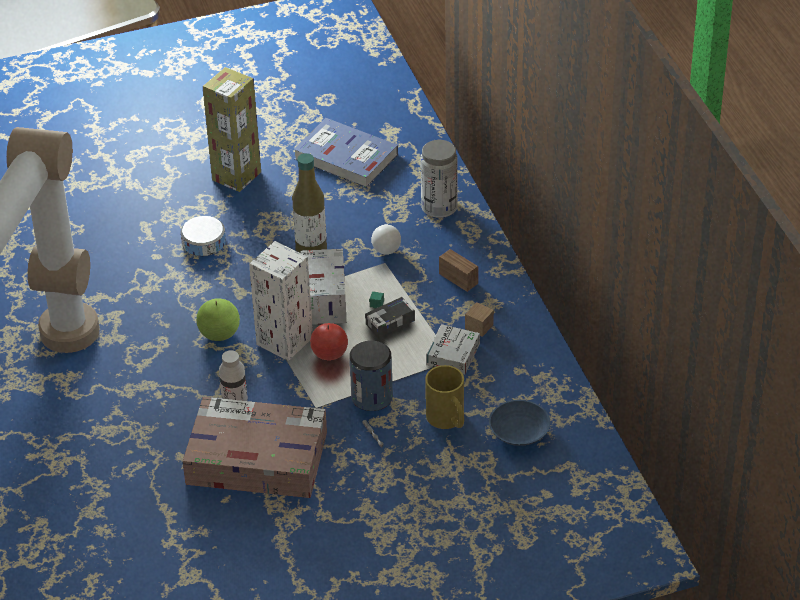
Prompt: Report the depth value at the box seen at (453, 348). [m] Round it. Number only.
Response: 3.8

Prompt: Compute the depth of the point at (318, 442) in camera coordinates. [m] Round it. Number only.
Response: 3.6

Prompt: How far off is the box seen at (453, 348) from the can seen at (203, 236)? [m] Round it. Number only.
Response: 0.6

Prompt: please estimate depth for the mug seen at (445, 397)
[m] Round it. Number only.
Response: 3.7

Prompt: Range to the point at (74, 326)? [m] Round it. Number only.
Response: 3.9

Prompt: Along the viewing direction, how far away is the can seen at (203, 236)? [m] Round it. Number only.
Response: 4.1

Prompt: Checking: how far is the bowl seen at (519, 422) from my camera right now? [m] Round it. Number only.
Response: 3.7

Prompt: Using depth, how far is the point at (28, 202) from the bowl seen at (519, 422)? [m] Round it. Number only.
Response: 0.9

